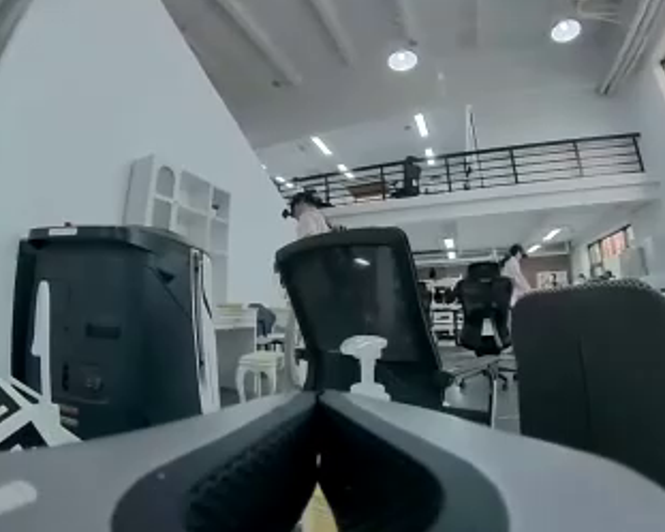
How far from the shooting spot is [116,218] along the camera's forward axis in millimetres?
2054

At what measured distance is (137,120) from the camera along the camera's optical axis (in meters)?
2.194

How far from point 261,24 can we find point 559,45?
5.869m

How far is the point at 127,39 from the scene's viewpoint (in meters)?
1.989

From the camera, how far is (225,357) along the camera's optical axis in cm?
263.3

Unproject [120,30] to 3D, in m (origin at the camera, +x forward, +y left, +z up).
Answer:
(1.908, 1.708, 1.867)

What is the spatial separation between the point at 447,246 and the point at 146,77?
6.538 meters

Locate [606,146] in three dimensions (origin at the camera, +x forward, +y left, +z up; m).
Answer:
(4.807, -5.173, 2.118)

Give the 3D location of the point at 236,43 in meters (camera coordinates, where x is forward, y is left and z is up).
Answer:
(5.299, 1.870, 4.324)

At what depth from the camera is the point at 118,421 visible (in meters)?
0.801

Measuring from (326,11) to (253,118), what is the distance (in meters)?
3.049

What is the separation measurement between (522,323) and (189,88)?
3.391 m

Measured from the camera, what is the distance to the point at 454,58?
577.5 cm

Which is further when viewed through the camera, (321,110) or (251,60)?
(321,110)

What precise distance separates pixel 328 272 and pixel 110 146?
214.8 centimetres

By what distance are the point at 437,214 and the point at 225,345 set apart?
178.80 inches

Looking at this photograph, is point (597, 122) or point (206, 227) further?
point (597, 122)

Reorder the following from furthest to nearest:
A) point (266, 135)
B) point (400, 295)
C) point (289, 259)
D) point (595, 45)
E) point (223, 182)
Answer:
point (266, 135) → point (595, 45) → point (223, 182) → point (289, 259) → point (400, 295)

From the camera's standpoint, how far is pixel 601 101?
4.890m

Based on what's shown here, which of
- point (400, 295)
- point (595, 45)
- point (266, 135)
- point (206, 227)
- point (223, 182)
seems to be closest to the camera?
point (400, 295)

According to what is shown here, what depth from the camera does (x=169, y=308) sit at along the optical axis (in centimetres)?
100.0

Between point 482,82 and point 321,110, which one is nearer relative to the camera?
point 482,82

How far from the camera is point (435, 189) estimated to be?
21.108 feet
